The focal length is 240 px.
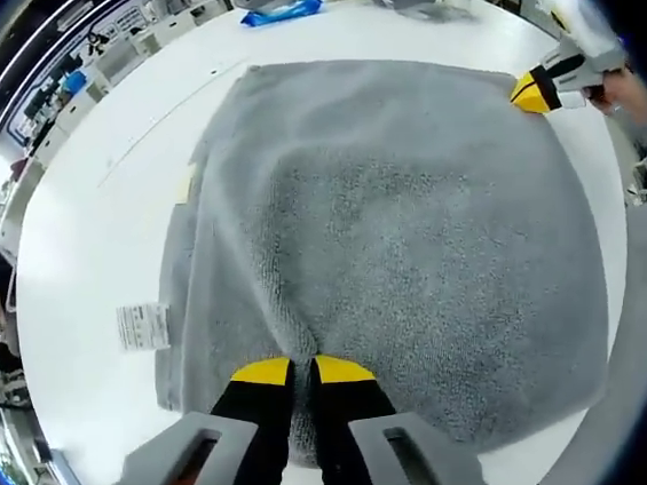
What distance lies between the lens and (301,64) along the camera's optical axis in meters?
0.210

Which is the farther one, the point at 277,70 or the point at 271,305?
the point at 277,70

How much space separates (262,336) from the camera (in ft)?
0.378

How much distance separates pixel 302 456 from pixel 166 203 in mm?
213

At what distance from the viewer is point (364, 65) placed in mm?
196

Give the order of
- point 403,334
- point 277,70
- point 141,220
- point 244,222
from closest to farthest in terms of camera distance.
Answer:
point 403,334 → point 244,222 → point 141,220 → point 277,70

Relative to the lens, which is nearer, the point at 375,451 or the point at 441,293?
the point at 375,451

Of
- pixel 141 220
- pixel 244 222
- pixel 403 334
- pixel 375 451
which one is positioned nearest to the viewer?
pixel 375 451

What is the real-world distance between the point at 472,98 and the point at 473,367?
21.9 centimetres

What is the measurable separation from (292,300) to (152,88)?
0.491 meters

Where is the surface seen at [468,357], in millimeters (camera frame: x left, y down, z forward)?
(-74, 57, 96)

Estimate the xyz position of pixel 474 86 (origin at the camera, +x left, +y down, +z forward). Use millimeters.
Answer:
(-157, -160, 174)

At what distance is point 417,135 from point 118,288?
0.272 metres

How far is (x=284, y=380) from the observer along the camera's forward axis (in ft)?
0.270

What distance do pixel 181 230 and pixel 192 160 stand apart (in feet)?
0.252

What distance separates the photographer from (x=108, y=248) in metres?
0.174

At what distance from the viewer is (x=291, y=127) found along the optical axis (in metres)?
0.167

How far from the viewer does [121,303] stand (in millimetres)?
149

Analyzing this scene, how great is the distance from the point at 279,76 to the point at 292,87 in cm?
3.4

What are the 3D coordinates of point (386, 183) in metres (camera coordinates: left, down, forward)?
(-0.037, -0.035, 0.138)

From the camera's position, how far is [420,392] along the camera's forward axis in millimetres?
95

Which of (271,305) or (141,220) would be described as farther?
(141,220)

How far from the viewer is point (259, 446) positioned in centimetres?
4.8
